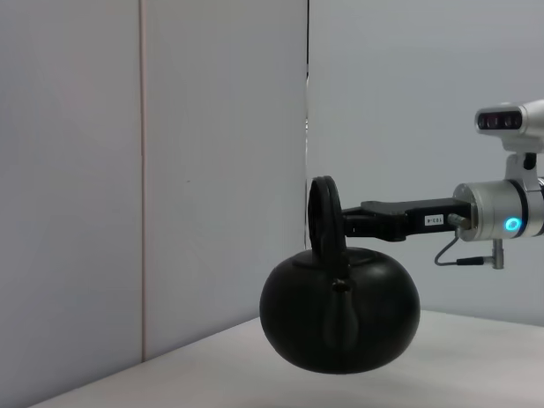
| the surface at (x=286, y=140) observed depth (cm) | 89.8 |
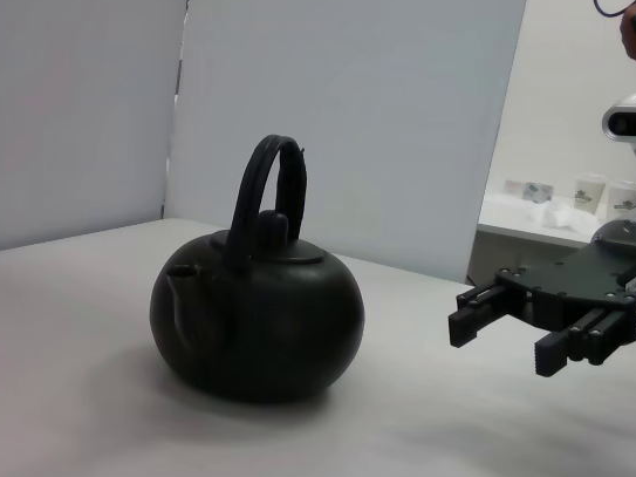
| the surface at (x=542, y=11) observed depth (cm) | 246.8 |
